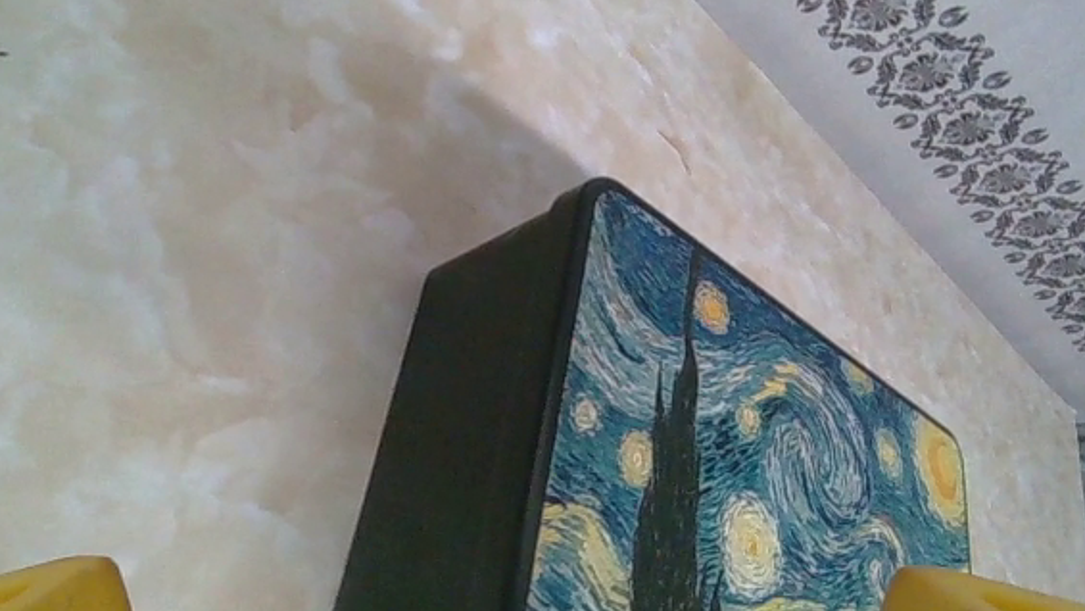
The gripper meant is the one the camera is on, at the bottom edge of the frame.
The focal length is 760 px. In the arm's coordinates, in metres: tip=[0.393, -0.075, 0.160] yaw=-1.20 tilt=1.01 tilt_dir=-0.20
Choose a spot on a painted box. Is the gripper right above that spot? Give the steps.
Painted box: pixel (646, 512)
Going straight down, the gripper lands at: (145, 590)
Gap right in the image ≈ 0.098 m
Gap up in the image ≈ 0.021 m
Image right, in the arm's axes = (cos(yaw), sin(yaw)) = (cos(-1.20), sin(-1.20)) = (0.362, -0.932)
Image up, in the arm's axes = (-sin(yaw), cos(yaw)) = (0.932, 0.362)
Move = gap right * image right + gap up * image up = 0.098 * (0.362, -0.932) + 0.021 * (0.932, 0.362) = (0.055, -0.084) m
Target = tip + move = (0.393, -0.075) + (0.055, -0.084) = (0.448, -0.159) m
Length of the move = sqrt(0.055^2 + (-0.084)^2) = 0.100 m
Lined up (within 0.02 m)? 0.100 >= 0.02, so no
